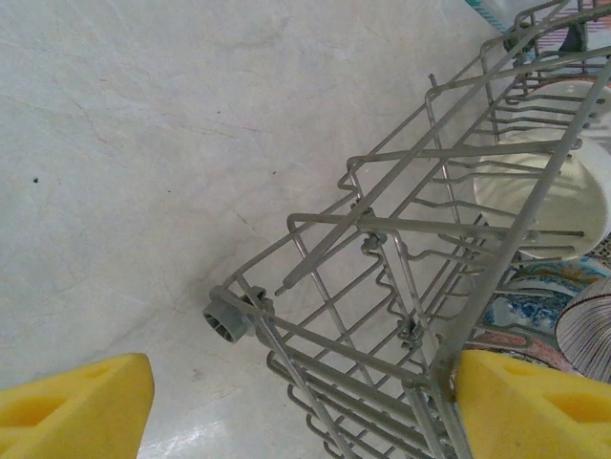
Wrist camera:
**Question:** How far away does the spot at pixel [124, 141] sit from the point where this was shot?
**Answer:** Close to 0.194 meters.

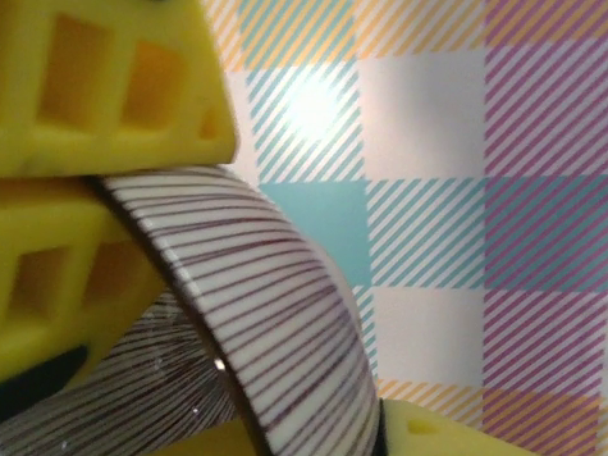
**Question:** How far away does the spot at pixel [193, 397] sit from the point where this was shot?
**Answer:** Close to 0.144 meters.

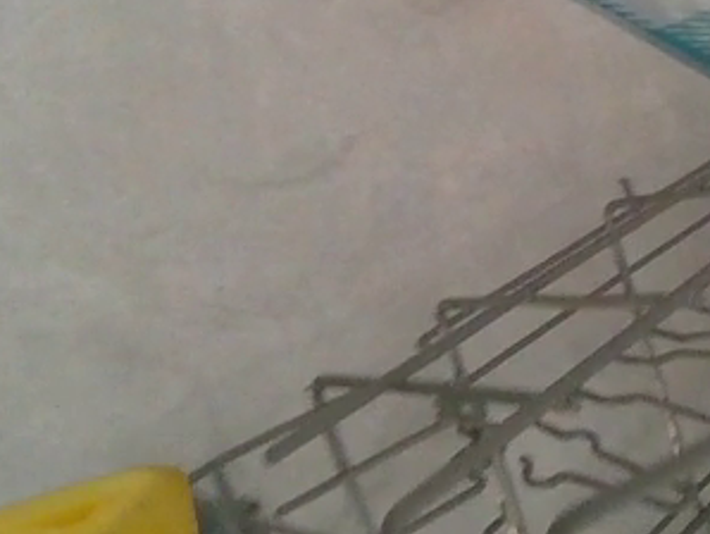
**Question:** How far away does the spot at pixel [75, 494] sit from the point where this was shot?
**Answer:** Close to 0.091 meters.

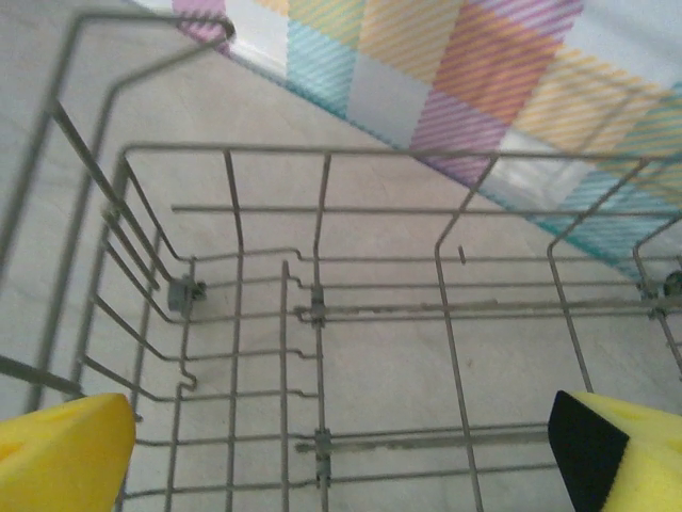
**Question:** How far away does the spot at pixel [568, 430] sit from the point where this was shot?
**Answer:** Close to 0.086 meters.

